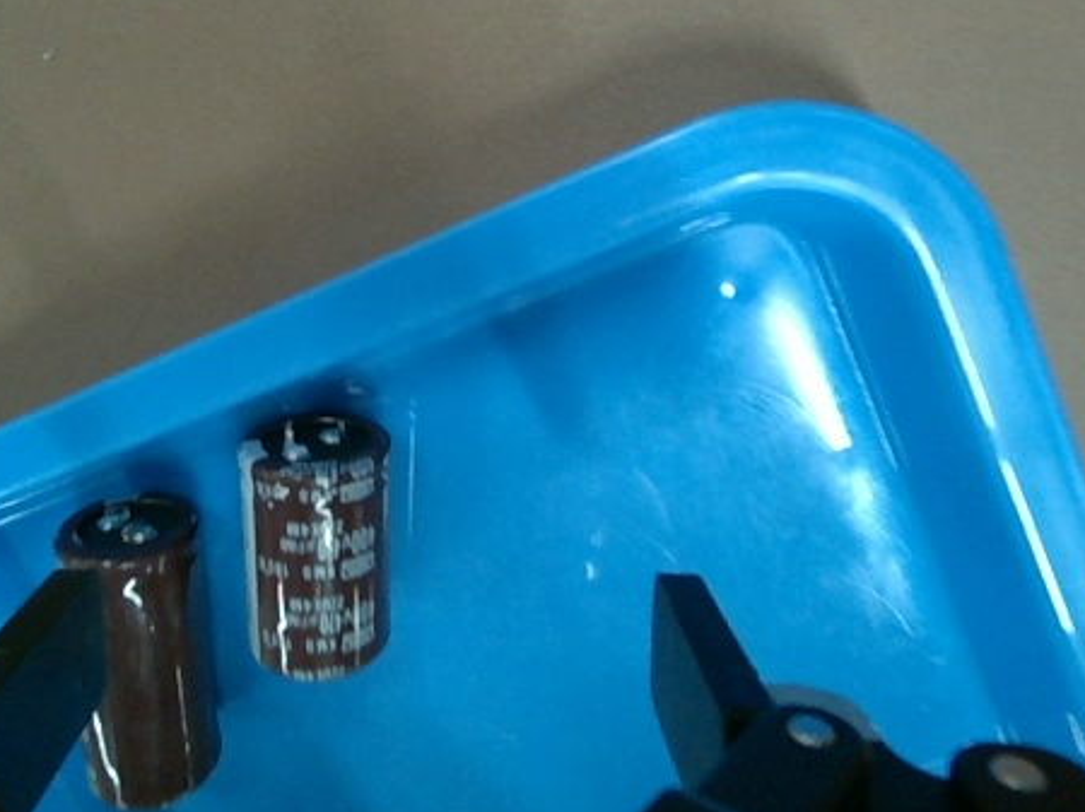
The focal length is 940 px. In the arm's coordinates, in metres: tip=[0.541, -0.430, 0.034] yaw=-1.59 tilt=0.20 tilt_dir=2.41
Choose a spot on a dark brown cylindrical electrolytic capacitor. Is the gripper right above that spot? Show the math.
Dark brown cylindrical electrolytic capacitor: at (314, 471)
Spot straight below the gripper: (401, 549)
Error right in the picture ≈ -0.014 m
Error up in the picture ≈ 0.023 m
Picture right, in the arm's axes = (cos(yaw), sin(yaw)) = (cos(-1.59), sin(-1.59)) = (-0.019, -1.000)
Picture up, in the arm's axes = (-sin(yaw), cos(yaw)) = (1.000, -0.019)
Move = error right · picture right + error up · picture up = -0.014 · (-0.019, -1.000) + 0.023 · (1.000, -0.019) = (0.023, 0.014) m
New position = tip + move = (0.541, -0.430) + (0.023, 0.014) = (0.564, -0.416) m
Length of the move = √(0.023² + 0.014²) = 0.027 m
Lined up (within 0.02 m)? 0.027 ≥ 0.02, so no
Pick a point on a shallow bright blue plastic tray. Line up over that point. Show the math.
Shallow bright blue plastic tray: at (736, 357)
Spot straight below the gripper: (401, 549)
Error right in the picture ≈ 0.065 m
Error up in the picture ≈ 0.038 m
Picture right, in the arm's axes = (cos(yaw), sin(yaw)) = (cos(-1.59), sin(-1.59)) = (-0.019, -1.000)
Picture up, in the arm's axes = (-sin(yaw), cos(yaw)) = (1.000, -0.019)
Move = error right · picture right + error up · picture up = 0.065 · (-0.019, -1.000) + 0.038 · (1.000, -0.019) = (0.037, -0.066) m
New position = tip + move = (0.541, -0.430) + (0.037, -0.066) = (0.578, -0.496) m
Length of the move = √(0.037² + (-0.066)²) = 0.076 m
Lined up already (within 0.02 m)? 0.076 ≥ 0.02, so no
